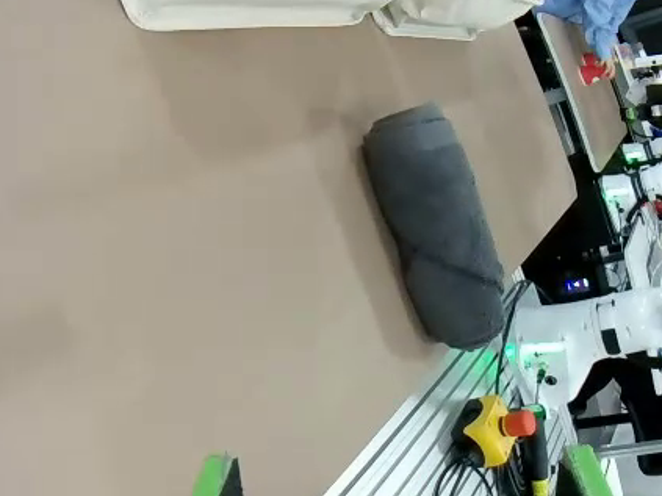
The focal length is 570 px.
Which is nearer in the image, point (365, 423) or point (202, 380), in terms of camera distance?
point (202, 380)

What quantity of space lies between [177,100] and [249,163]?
0.066 metres

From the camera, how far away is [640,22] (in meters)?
3.550

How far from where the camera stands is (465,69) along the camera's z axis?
0.724m

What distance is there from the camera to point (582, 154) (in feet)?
5.859

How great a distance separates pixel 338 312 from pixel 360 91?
0.214m

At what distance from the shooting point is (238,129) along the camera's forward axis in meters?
0.377

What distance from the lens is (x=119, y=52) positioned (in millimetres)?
315

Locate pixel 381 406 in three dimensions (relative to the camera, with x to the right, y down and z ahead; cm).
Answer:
(3.7, 11.9, 41.7)

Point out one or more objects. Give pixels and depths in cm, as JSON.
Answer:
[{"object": "desk", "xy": [97, 269], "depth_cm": 27.6}, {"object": "grey towel", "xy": [435, 222], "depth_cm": 44.3}]

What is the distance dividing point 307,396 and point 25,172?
0.725 feet

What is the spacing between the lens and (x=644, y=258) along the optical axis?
2.074 meters

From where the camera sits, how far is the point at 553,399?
94.9 centimetres

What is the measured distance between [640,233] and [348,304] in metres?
2.075

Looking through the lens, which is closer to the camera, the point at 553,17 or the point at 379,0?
the point at 379,0

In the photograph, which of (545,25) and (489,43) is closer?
(489,43)

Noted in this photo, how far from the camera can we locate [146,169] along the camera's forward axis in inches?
12.35

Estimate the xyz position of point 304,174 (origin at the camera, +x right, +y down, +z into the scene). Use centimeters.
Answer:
(-2.0, -5.4, 41.7)
